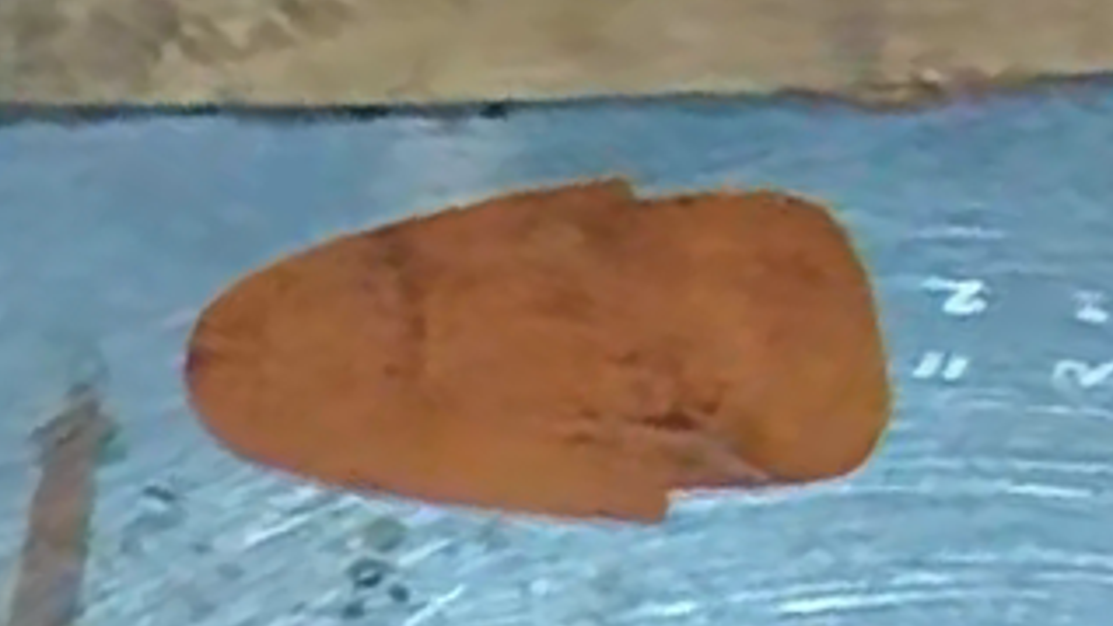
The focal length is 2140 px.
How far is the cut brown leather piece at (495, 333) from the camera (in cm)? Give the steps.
Edge pixels: (185, 351), (884, 351)
Actual span: about 16.9 cm
Apparent span = 884 - 185 = 699 px
Distance from the camera = focal length * actual span / apparent span = 2140 * 16.9 / 699 = 51.7 cm
